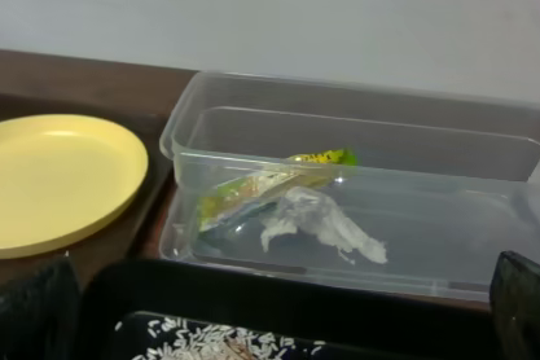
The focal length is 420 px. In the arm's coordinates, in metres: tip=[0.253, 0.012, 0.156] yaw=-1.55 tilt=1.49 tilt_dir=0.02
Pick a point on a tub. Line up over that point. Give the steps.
Tub: at (383, 104)
Going straight down, the gripper lands: below the picture
Offset right in the picture ≈ 0.097 m
Offset up in the picture ≈ 0.267 m
Picture right, in the arm's axes = (cos(yaw), sin(yaw)) = (cos(-1.55), sin(-1.55)) = (0.021, -1.000)
Picture up, in the arm's axes = (-sin(yaw), cos(yaw)) = (1.000, 0.021)
Move = offset right × picture right + offset up × picture up = 0.097 × (0.021, -1.000) + 0.267 × (1.000, 0.021) = (0.269, -0.091) m
New position = tip + move = (0.253, 0.012) + (0.269, -0.091) = (0.522, -0.079) m
Length of the move = √(0.269² + (-0.091)²) = 0.284 m
Already lined up (within 0.02 m)? 0.284 ≥ 0.02, so no
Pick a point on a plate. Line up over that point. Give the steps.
Plate: at (21, 181)
Going straight down, the gripper lands: below the picture
Offset right in the picture ≈ -0.211 m
Offset up in the picture ≈ 0.228 m
Picture right, in the arm's axes = (cos(yaw), sin(yaw)) = (cos(-1.55), sin(-1.55)) = (0.021, -1.000)
Picture up, in the arm's axes = (-sin(yaw), cos(yaw)) = (1.000, 0.021)
Move = offset right × picture right + offset up × picture up = -0.211 × (0.021, -1.000) + 0.228 × (1.000, 0.021) = (0.224, 0.216) m
New position = tip + move = (0.253, 0.012) + (0.224, 0.216) = (0.477, 0.228) m
Length of the move = √(0.224² + 0.216²) = 0.311 m
Already lined up (within 0.02 m)? 0.311 ≥ 0.02, so no
